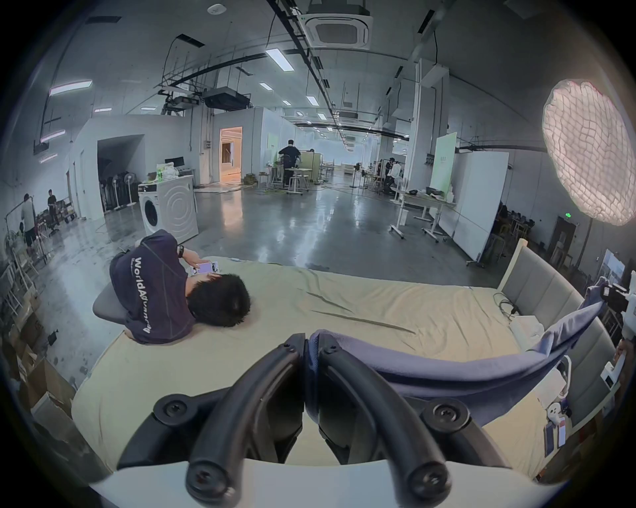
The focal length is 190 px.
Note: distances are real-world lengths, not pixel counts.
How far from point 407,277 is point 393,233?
139.5 centimetres

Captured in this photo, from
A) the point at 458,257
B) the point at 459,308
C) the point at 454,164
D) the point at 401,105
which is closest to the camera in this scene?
the point at 459,308

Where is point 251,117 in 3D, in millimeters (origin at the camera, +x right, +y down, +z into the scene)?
(-2382, -4895, 5282)

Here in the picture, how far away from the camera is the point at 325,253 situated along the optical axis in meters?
2.25

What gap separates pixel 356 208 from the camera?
14.129ft

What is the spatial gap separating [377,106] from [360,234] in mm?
6022

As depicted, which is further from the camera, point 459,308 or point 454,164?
point 454,164

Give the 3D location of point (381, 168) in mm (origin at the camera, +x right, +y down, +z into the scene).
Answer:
(2178, -2991, 5810)

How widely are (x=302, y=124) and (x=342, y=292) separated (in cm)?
705.3

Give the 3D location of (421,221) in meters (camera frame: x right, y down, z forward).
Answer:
(2.475, -0.803, 4.032)

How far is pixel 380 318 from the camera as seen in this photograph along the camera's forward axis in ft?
2.28

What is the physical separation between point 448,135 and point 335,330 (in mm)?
4395

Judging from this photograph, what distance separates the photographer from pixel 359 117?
18.784 ft

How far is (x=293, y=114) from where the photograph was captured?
5897 mm

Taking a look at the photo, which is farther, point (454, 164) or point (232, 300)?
point (454, 164)

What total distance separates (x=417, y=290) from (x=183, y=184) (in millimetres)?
2604

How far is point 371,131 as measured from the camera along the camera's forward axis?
5.52 m

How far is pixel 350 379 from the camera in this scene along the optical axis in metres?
0.06

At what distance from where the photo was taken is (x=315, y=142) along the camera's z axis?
19.963 ft

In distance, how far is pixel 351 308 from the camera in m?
0.74

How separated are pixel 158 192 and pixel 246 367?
2.11 meters

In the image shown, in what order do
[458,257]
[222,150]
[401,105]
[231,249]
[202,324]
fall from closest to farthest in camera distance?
1. [202,324]
2. [231,249]
3. [458,257]
4. [401,105]
5. [222,150]

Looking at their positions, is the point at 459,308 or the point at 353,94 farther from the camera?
the point at 353,94
